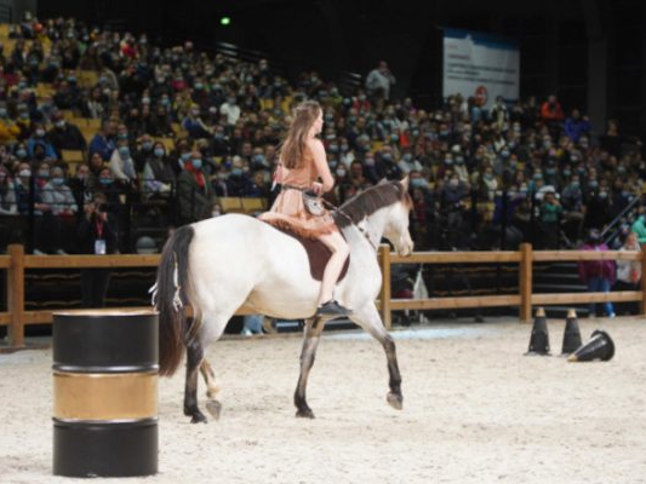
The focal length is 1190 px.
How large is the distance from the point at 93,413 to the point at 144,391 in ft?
1.04

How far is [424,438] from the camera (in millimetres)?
8832

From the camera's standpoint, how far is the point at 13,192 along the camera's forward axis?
1759cm

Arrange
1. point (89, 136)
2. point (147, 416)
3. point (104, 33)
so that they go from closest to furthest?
1. point (147, 416)
2. point (89, 136)
3. point (104, 33)

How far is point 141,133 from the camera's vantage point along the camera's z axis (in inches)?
874

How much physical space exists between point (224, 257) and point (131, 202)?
30.1 feet

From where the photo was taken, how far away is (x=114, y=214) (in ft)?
60.6

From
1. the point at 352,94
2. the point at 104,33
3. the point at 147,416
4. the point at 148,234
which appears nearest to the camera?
the point at 147,416

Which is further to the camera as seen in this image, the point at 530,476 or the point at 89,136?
the point at 89,136

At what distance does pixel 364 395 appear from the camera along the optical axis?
11425 mm

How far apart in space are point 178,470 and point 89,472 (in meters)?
0.67

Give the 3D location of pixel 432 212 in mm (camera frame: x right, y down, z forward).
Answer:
(2021, -550, 22094)

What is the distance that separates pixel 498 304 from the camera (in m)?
19.6

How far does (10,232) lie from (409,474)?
11.5 m

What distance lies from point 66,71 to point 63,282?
7.99 metres

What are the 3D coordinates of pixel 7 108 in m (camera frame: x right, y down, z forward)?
(-5.56, -2.36, 21.16)

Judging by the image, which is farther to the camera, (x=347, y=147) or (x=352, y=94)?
(x=352, y=94)

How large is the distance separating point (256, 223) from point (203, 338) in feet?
3.46

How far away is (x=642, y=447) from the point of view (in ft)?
27.5

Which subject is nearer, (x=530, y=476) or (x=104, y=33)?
(x=530, y=476)

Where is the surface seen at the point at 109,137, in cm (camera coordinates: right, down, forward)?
(-370, -182, 2078)

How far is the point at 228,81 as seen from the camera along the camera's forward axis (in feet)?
87.7

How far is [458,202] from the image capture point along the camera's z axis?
22.9m
